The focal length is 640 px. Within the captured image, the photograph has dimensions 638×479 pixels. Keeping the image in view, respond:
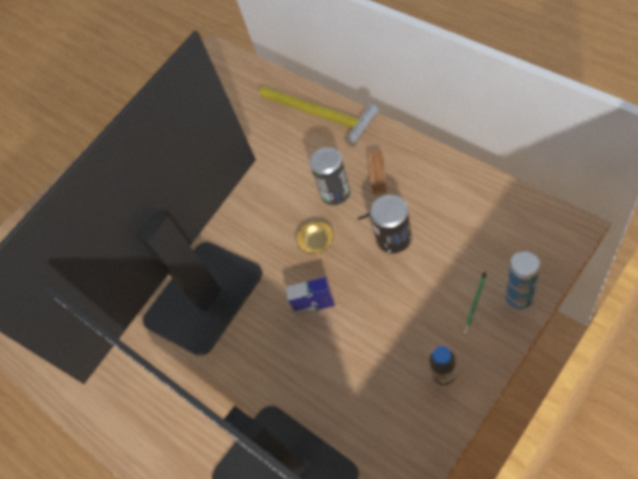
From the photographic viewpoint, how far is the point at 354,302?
1254 millimetres

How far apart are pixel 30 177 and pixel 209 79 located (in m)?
1.82

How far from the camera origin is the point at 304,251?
131.4 centimetres

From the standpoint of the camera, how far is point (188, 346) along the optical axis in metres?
1.27

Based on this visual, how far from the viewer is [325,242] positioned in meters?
1.34

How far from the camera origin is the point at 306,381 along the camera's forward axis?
119.0 centimetres

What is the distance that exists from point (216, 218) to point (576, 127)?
78.4cm

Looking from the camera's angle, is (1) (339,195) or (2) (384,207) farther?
(1) (339,195)

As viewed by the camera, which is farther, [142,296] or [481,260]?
[481,260]

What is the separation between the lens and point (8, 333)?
939 millimetres

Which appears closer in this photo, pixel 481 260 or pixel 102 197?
pixel 102 197

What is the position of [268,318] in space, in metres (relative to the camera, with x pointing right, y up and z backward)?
(-0.099, -0.155, -1.275)

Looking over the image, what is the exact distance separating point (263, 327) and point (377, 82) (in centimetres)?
72.6

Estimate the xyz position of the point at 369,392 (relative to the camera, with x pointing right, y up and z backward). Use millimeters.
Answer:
(92, -277, -1154)

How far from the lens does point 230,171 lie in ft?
4.07

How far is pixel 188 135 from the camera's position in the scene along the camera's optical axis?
1103 mm

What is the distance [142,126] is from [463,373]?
68.0cm
